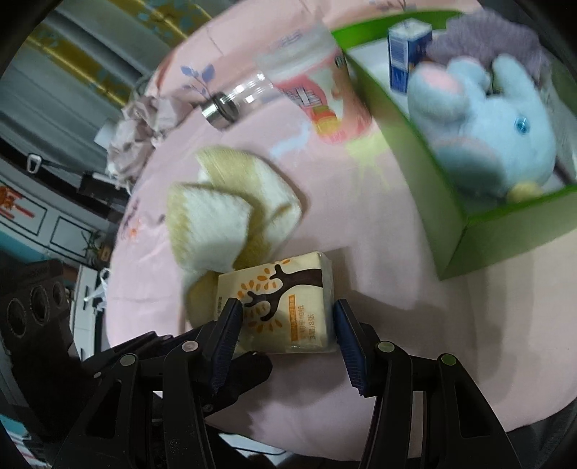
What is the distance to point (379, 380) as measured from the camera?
60mm

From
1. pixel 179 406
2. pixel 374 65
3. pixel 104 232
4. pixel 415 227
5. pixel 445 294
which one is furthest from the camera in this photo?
pixel 104 232

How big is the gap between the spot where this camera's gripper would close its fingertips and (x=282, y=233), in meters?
0.067

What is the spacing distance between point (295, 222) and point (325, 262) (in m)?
0.061

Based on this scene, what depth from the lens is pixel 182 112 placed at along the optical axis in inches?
19.10

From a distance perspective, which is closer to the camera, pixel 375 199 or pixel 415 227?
pixel 415 227

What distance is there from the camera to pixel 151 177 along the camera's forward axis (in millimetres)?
449

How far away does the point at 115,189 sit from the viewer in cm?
107.4

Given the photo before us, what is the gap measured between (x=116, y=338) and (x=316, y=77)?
1.566 ft

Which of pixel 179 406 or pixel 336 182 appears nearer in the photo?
pixel 179 406

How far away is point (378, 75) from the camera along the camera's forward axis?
189 mm

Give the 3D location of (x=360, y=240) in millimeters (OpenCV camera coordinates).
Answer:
(49, -4, 142)

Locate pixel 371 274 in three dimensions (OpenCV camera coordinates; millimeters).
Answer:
(52, 17, 129)

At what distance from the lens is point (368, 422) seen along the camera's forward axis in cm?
9.3

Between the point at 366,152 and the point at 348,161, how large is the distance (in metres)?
0.017

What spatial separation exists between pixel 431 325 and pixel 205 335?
0.377ft

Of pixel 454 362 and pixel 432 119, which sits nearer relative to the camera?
pixel 454 362

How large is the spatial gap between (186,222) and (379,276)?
0.154 m

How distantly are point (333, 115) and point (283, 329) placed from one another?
0.531 feet

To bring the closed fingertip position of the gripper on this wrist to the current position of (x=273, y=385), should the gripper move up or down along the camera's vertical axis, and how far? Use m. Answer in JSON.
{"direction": "down", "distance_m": 0.061}

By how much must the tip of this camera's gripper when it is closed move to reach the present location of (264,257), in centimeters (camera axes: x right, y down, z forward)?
(-1.8, -2.8, 4.7)

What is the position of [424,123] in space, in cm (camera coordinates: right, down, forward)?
(7.2, -6.4, 8.6)

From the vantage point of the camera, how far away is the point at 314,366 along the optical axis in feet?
0.412

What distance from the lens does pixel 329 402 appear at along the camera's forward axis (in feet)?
0.365

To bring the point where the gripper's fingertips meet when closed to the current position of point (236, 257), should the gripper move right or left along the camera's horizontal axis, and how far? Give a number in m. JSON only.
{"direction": "left", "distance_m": 0.038}

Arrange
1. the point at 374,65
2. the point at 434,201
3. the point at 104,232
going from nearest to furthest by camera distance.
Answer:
1. the point at 434,201
2. the point at 374,65
3. the point at 104,232

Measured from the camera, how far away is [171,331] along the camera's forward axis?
0.216m
